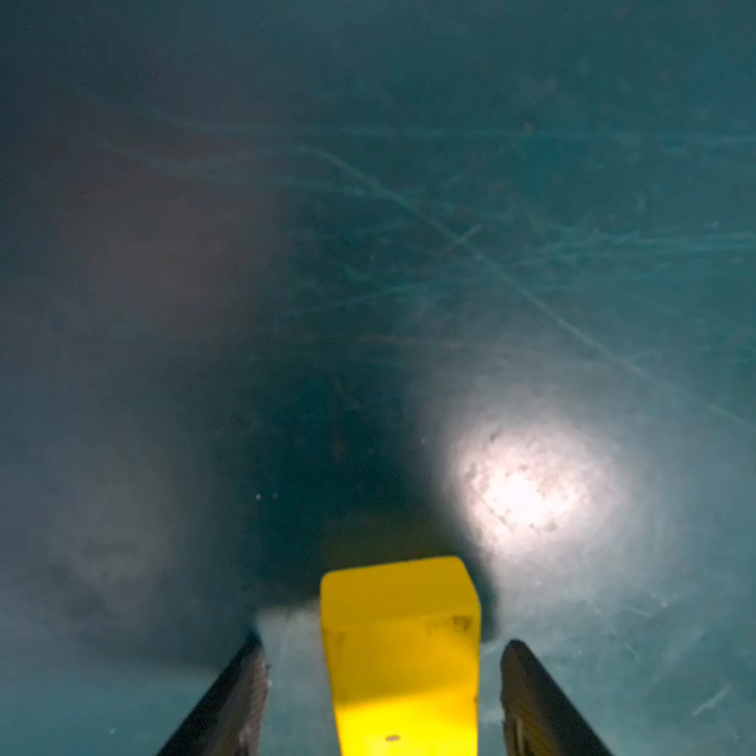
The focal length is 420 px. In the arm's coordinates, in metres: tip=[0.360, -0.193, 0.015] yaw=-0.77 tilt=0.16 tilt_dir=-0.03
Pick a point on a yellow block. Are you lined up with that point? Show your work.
Yellow block: pixel (400, 612)
Where the gripper would land: (384, 640)
Offset right in the image ≈ 0.002 m
Offset up in the image ≈ 0.018 m
Image right, in the arm's axes = (cos(yaw), sin(yaw)) = (cos(-0.77), sin(-0.77)) = (0.718, -0.696)
Image up, in the arm's axes = (-sin(yaw), cos(yaw)) = (0.696, 0.718)
Move = offset right × image right + offset up × image up = 0.002 × (0.718, -0.696) + 0.018 × (0.696, 0.718) = (0.014, 0.012) m
Goal = tip + move = (0.360, -0.193) + (0.014, 0.012) = (0.374, -0.181) m
Length of the move = √(0.014² + 0.012²) = 0.018 m
Lined up (within 0.02 m)? 0.018 < 0.02, so yes
